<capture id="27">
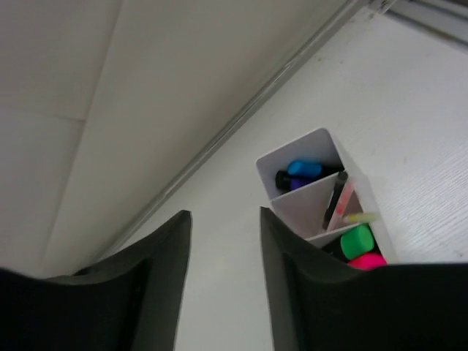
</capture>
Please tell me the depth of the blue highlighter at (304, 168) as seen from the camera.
34.3 cm
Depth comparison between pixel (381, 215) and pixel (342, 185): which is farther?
pixel (381, 215)
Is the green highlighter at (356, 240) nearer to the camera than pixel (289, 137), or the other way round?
the green highlighter at (356, 240)
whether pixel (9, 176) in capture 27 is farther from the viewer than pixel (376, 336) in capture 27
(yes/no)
yes
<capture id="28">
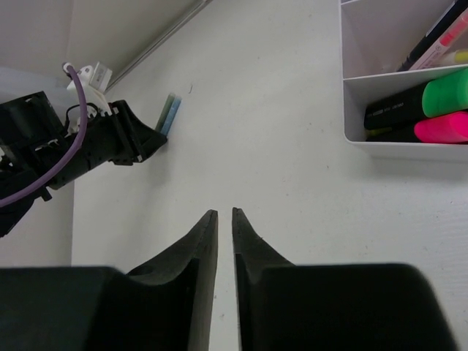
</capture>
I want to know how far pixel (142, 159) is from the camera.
45.7 cm
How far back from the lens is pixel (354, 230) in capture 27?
28.8 cm
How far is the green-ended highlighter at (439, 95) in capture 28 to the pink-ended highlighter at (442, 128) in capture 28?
2.2 cm
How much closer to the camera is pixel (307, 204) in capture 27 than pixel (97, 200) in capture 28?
35.2 cm
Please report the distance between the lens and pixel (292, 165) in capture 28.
35.6 cm
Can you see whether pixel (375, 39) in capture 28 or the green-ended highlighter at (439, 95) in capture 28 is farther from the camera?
pixel (375, 39) in capture 28
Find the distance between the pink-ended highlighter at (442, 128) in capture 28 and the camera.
18.9 cm
